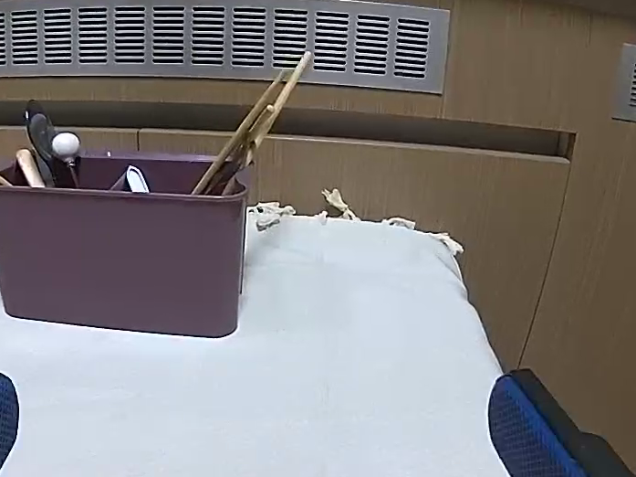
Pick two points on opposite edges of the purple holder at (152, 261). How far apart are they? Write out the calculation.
Actual size ~ 13.2 cm
Edge pixels: (103, 327), (118, 152)
Size in the image = sqrt((118 - 103)**2 + (327 - 152)**2) = 176 px
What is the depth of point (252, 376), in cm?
34.6
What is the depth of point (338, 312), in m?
0.42
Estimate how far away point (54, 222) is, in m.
0.36
